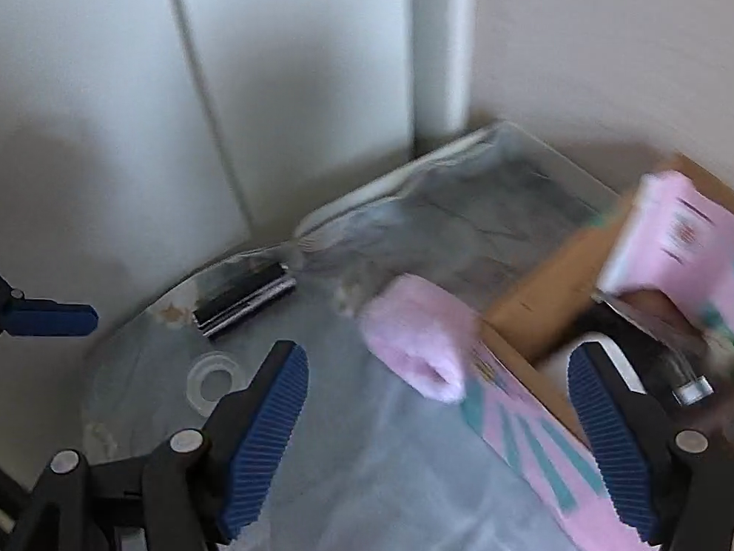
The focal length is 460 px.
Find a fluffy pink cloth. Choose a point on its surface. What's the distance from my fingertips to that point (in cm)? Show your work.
Where the fingertips would meet: pixel (438, 351), depth ≈ 12.9 cm
Fluffy pink cloth: pixel (417, 327), depth ≈ 23.7 cm
Forward = object depth - fingertip depth = 23.7 - 12.9 = 10.8 cm
Right of the fingertips ≈ -1.0 cm
Down from the fingertips ≈ 1.7 cm
Distance = sqrt(forward^2 + right^2 + down^2) = sqrt(10.8^2 + (-1.0)^2 + 1.7^2) = 11.0 cm
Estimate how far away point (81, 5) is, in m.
0.16
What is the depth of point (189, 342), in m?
0.25
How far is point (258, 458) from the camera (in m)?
0.07
